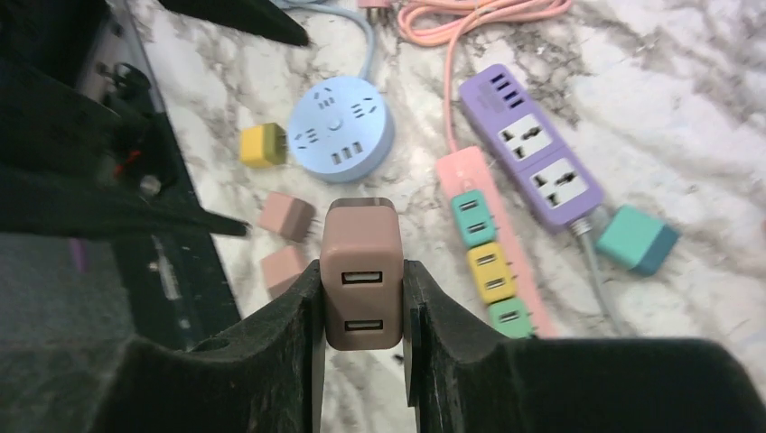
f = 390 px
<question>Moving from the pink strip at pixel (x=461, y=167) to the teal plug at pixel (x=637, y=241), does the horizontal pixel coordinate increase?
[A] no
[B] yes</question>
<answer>[B] yes</answer>
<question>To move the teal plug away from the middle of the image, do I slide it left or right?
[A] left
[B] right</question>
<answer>[B] right</answer>
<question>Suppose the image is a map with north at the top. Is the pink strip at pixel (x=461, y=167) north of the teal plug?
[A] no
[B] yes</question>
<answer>[B] yes</answer>
